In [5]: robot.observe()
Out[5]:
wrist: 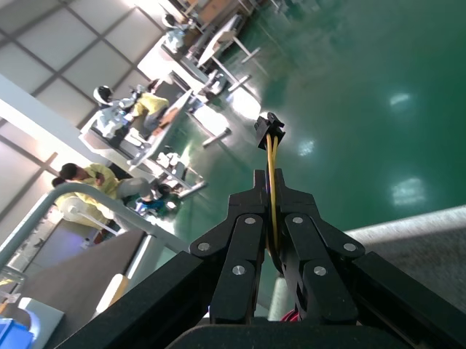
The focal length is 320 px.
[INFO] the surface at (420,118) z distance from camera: 1.92 m
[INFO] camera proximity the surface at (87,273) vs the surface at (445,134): the surface at (87,273)
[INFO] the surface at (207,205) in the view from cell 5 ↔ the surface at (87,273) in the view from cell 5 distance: 2.55 m
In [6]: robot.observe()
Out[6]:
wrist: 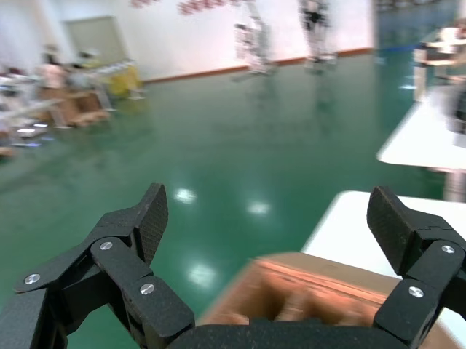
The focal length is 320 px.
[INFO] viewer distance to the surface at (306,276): 0.48 m
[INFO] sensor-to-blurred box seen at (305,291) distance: 0.47 m
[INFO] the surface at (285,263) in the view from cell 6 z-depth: 0.52 m
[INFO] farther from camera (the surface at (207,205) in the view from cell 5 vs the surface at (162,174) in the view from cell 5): the surface at (162,174) in the view from cell 5
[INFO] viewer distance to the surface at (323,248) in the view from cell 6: 0.89 m
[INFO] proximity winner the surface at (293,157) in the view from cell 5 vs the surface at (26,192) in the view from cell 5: the surface at (293,157) in the view from cell 5
